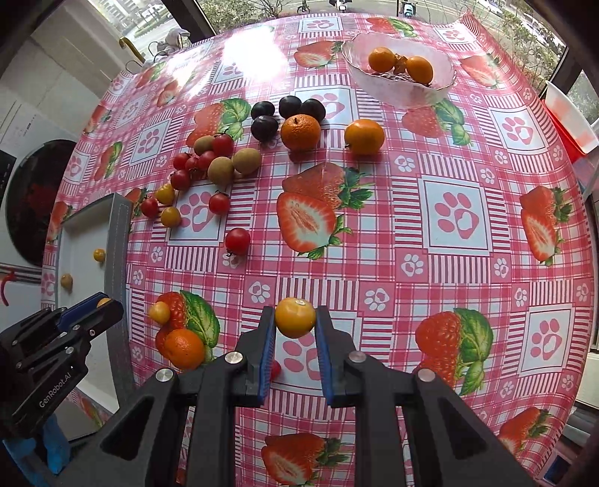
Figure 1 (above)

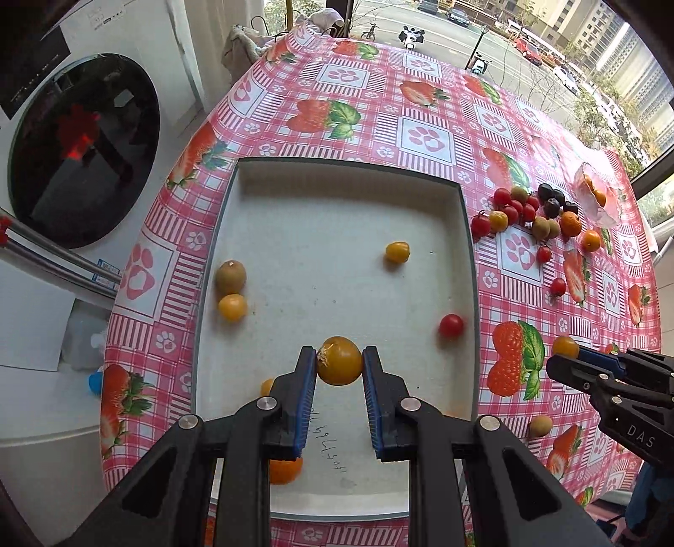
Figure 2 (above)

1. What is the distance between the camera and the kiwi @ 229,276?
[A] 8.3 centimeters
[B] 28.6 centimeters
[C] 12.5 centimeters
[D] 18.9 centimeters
[D] 18.9 centimeters
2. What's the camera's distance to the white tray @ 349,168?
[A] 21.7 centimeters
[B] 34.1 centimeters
[A] 21.7 centimeters
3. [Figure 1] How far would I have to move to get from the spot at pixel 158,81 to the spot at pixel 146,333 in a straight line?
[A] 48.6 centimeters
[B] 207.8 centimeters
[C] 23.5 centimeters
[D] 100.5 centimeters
[A] 48.6 centimeters
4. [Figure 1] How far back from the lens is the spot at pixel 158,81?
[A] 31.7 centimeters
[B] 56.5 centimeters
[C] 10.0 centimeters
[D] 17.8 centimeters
[A] 31.7 centimeters
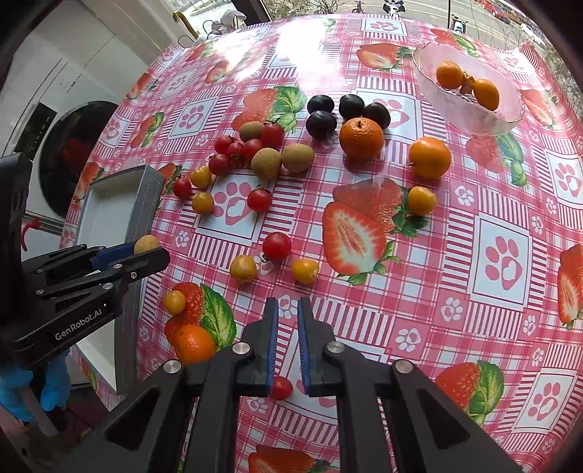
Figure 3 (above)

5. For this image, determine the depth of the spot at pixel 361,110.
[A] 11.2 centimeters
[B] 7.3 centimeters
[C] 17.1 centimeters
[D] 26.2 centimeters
[C] 17.1 centimeters
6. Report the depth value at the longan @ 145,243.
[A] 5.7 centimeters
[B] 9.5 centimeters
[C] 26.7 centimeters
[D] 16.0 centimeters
[D] 16.0 centimeters
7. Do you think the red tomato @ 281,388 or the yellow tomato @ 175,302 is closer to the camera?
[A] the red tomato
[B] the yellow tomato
[A] the red tomato
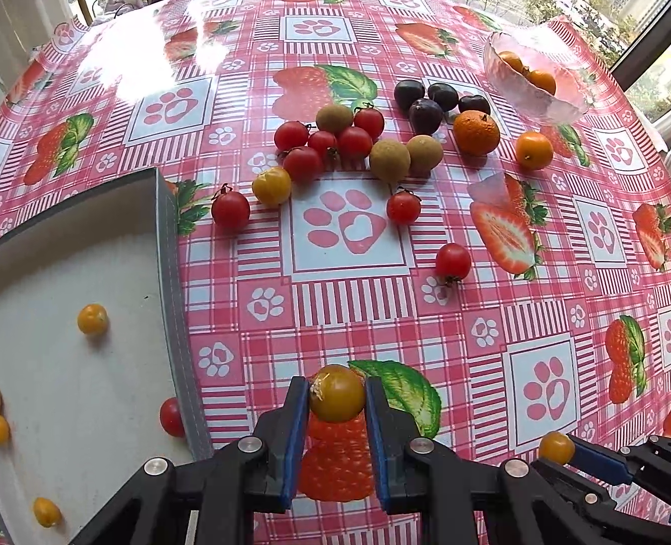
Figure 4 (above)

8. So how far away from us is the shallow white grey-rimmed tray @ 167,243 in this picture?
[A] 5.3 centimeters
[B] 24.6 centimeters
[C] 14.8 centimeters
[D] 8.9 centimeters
[C] 14.8 centimeters
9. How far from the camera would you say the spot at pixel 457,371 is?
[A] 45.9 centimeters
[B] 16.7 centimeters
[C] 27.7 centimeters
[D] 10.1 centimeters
[B] 16.7 centimeters
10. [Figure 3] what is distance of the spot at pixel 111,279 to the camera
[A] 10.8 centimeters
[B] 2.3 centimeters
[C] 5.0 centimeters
[A] 10.8 centimeters
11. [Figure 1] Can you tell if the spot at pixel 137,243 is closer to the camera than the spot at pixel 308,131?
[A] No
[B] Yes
[A] No
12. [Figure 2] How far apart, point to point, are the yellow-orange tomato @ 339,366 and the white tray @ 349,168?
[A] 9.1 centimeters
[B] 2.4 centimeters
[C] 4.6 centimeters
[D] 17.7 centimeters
[D] 17.7 centimeters
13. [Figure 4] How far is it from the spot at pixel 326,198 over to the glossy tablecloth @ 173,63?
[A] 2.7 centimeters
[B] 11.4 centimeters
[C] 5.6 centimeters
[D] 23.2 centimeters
[D] 23.2 centimeters
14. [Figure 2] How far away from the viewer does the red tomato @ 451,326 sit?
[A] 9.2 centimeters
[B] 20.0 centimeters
[B] 20.0 centimeters
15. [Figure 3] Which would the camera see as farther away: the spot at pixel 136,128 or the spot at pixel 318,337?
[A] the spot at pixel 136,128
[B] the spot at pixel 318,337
[A] the spot at pixel 136,128
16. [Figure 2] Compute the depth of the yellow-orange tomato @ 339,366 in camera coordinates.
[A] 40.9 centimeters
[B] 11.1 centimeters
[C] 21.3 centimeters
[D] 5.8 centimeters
[B] 11.1 centimeters
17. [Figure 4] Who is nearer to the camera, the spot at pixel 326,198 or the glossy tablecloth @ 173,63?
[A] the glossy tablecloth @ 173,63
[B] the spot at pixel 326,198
[B] the spot at pixel 326,198
